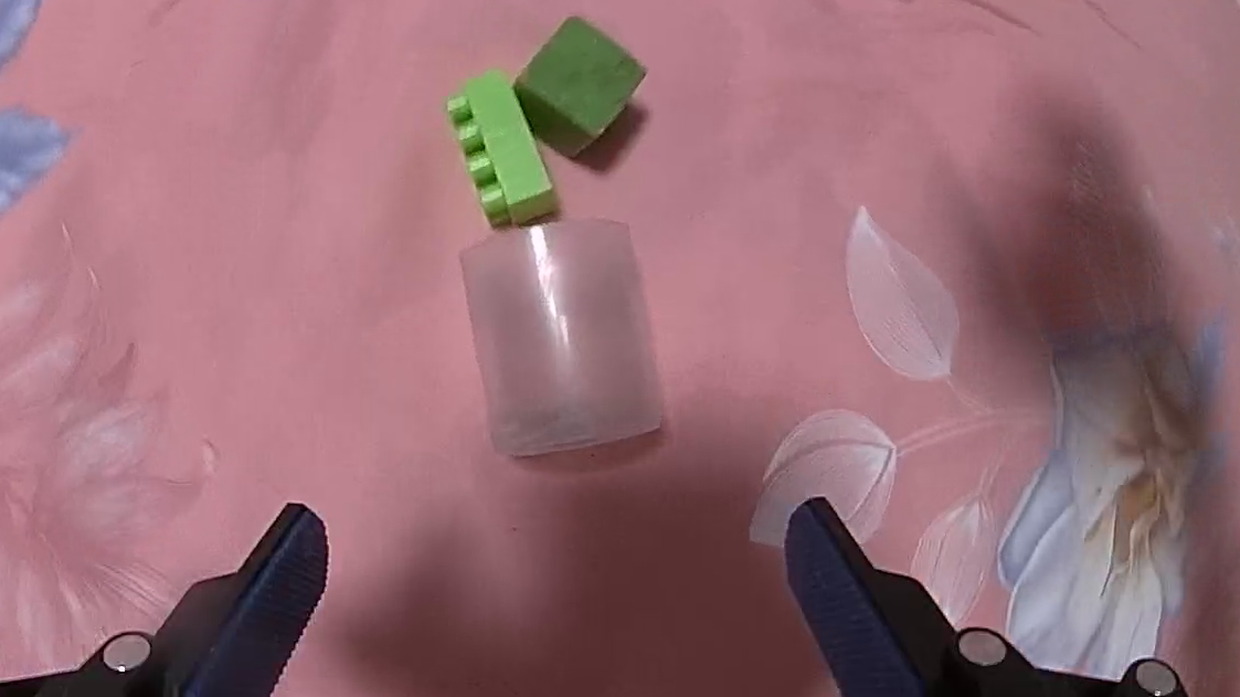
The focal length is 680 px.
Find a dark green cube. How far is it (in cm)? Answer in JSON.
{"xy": [580, 83], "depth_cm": 18.7}
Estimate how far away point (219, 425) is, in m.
0.178
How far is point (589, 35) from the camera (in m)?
0.188
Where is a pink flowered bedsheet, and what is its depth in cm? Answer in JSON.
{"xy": [224, 221], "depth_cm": 18.6}
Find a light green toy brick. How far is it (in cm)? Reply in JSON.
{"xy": [502, 149], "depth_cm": 19.0}
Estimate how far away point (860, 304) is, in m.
0.217
